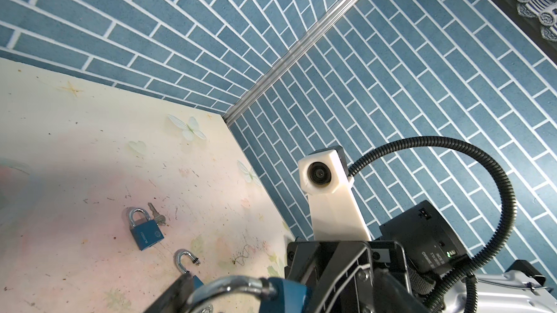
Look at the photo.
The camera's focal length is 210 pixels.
Input: To centre the padlock @ (146, 231) in a zoomed-in view, which direction should the view window pan, left or right?
Output: left
Input: If the gripper slid straight sideways into the padlock @ (146, 231), which side of the padlock @ (146, 231), as the camera sees it, would not take the hit, right or left?
Output: left
